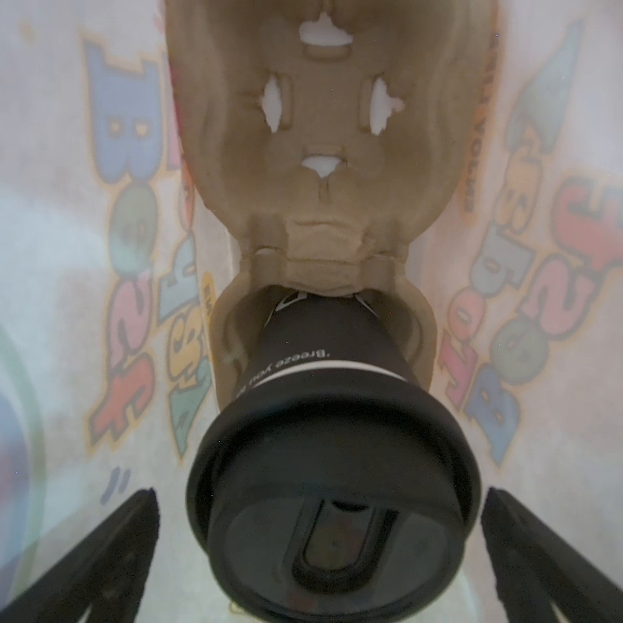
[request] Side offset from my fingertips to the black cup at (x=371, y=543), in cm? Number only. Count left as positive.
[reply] -1.2
